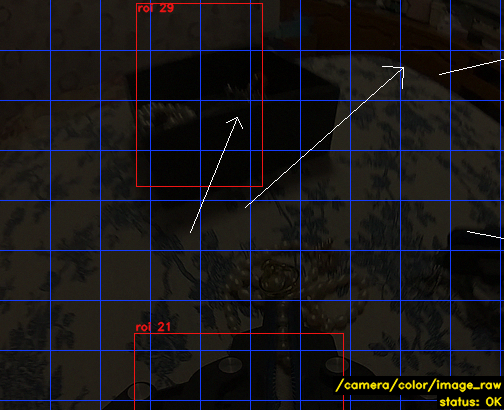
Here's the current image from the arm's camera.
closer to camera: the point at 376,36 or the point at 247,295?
the point at 247,295

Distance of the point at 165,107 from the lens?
around 21.8 cm

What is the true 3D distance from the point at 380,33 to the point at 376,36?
around 2.8 cm

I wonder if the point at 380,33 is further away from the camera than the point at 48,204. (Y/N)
Y

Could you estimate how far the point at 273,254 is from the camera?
around 15.6 cm

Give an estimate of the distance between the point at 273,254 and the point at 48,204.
around 18.6 cm

